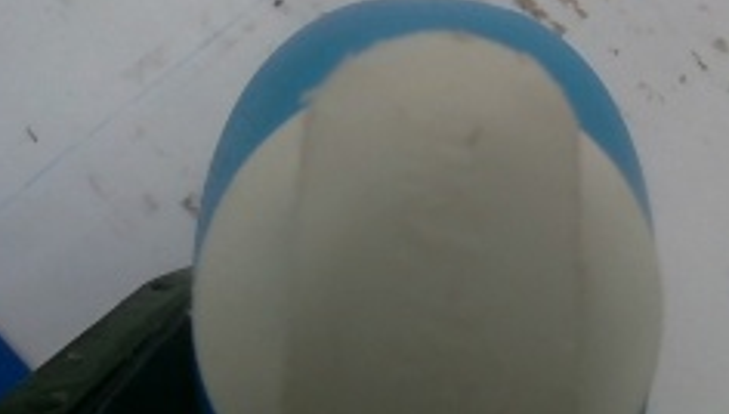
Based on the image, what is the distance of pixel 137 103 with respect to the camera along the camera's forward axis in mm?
246

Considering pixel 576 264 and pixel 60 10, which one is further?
pixel 60 10

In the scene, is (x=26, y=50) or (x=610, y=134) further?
(x=26, y=50)

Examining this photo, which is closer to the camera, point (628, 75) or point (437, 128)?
point (437, 128)

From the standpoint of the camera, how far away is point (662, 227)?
0.226 m

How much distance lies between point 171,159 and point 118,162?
0.018 meters

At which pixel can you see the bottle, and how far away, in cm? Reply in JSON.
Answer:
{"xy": [427, 291], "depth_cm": 3.8}

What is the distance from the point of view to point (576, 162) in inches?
1.48

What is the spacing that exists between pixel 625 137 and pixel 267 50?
128 mm

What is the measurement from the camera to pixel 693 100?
0.228 m

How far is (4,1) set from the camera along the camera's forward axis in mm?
253

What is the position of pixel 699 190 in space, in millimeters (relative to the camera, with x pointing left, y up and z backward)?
(-120, 7, -226)

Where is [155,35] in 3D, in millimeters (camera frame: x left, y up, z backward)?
(70, 58, -247)

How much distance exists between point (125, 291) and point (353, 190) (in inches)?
8.65

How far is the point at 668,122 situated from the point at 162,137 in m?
0.177

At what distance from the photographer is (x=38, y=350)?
24.2 cm

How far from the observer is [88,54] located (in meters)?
0.249

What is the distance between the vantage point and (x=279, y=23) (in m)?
0.243
